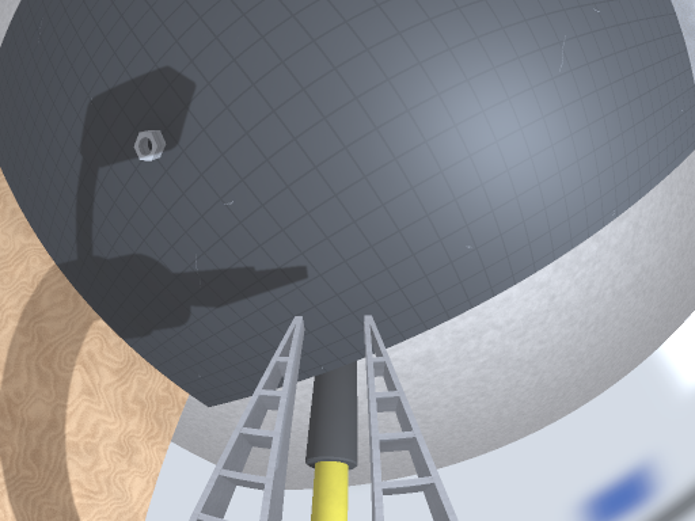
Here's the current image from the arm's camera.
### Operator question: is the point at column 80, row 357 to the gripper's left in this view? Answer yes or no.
Yes.

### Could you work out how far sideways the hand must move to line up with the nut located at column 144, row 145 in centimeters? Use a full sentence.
In the left-right direction, the nut located at column 144, row 145 is displaced from the claw by 13.1cm to the left.

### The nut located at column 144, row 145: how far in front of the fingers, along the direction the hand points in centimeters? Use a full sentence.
Ignoring sideways offset, the nut located at column 144, row 145 is ahead of the fingertips along the tool axis by 5.8cm.

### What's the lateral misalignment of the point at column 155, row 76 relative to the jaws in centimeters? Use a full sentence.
Laterally, the point at column 155, row 76 lies away from the gripper tips by 11.8cm to the left.

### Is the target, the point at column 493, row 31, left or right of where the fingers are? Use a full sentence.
In the photo, the point at column 493, row 31 is found to the right of the gripper.

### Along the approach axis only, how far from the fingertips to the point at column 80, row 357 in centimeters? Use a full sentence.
The forward offset of the point at column 80, row 357 from the gripper's fingertips along the tool axis is 3.3cm.

